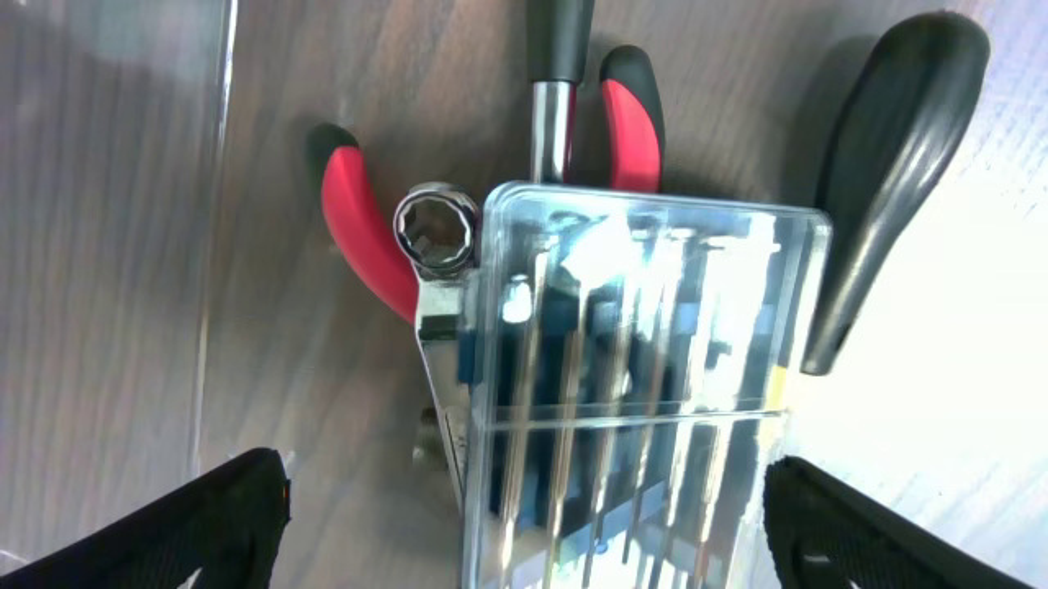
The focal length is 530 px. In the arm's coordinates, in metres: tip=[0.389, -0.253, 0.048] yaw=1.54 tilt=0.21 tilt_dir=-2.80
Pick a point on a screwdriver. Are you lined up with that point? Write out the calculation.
Screwdriver: at (911, 100)
Going straight down, the gripper lands at: (527, 452)
Offset right in the picture ≈ 0.073 m
Offset up in the picture ≈ 0.068 m
Picture right, in the arm's axes = (cos(yaw), sin(yaw)) = (cos(1.54), sin(1.54)) = (0.031, 1.000)
Picture up, in the arm's axes = (-sin(yaw), cos(yaw)) = (-1.000, 0.031)
Move = offset right · picture right + offset up · picture up = 0.073 · (0.031, 1.000) + 0.068 · (-1.000, 0.031) = (-0.066, 0.075) m
Target = tip + move = (0.389, -0.253) + (-0.066, 0.075) = (0.323, -0.178) m
Distance to move = √((-0.066)² + 0.075²) = 0.100 m
Lined up (within 0.02 m)? 0.100 ≥ 0.02, so no
